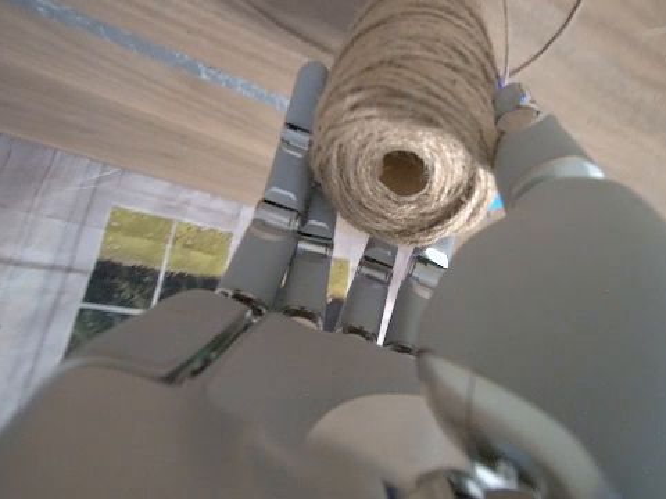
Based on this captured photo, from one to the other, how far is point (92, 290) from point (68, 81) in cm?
23.6

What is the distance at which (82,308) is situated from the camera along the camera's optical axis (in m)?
0.441

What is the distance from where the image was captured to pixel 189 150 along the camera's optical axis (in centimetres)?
39.6

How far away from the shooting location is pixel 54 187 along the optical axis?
46.3 cm

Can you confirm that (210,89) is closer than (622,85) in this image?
No

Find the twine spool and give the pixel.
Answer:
(404, 132)

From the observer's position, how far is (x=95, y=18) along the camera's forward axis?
0.819 feet

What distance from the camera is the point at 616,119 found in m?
0.209

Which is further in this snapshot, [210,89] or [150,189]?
[150,189]

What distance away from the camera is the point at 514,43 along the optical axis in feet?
0.590

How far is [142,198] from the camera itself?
48.5cm

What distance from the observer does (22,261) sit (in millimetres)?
439

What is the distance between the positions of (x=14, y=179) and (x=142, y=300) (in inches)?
7.78

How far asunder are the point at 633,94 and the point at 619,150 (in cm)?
6.4

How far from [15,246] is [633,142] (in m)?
0.666

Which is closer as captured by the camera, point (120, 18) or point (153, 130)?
point (120, 18)

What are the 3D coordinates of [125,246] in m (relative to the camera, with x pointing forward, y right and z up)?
(0.468, -0.272, 0.003)

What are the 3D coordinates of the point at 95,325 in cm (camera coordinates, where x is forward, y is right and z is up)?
(44.0, -29.2, -8.9)
